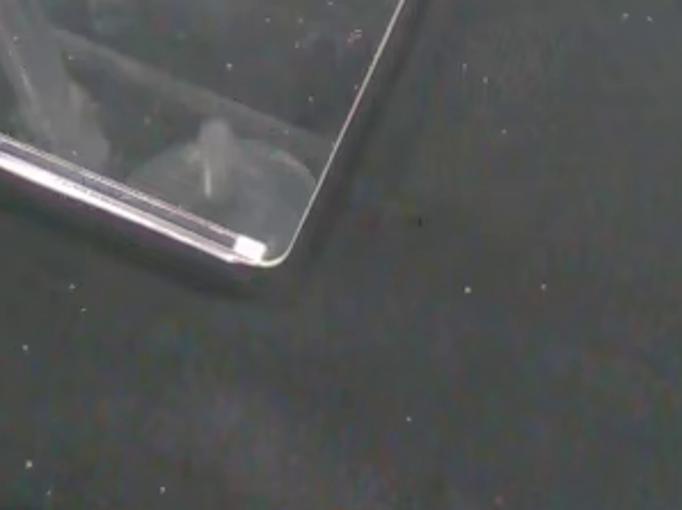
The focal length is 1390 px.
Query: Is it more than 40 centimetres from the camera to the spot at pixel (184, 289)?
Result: no
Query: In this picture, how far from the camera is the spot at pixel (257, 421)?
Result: Around 30.9 centimetres.
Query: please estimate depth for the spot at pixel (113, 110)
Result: Close to 32.3 centimetres.
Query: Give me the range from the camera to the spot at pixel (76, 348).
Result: The depth is 31.1 centimetres.
